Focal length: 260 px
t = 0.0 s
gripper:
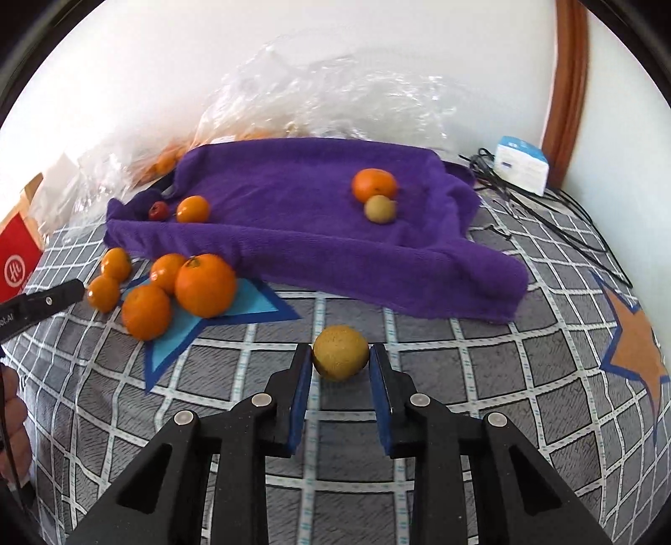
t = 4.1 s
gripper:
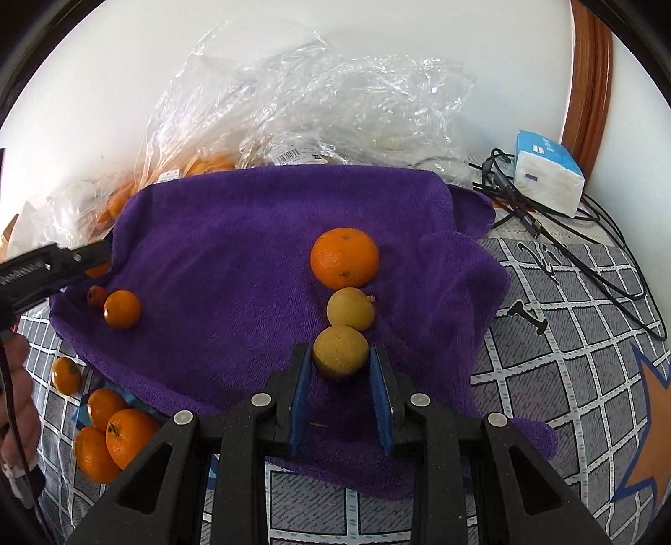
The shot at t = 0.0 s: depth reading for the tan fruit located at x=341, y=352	10.8 centimeters
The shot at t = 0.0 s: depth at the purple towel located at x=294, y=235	15.2 centimeters
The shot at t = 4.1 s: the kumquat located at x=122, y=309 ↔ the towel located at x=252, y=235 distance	12.3 centimeters
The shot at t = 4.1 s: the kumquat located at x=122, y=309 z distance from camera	13.8 centimeters
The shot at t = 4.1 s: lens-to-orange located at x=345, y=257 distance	14.3 centimeters
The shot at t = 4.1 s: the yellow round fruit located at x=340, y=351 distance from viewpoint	11.0 centimeters
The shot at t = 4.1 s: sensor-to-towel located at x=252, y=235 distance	20.3 centimeters
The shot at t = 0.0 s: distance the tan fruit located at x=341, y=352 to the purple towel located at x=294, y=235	7.9 centimeters
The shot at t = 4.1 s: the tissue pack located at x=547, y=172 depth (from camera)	19.4 centimeters
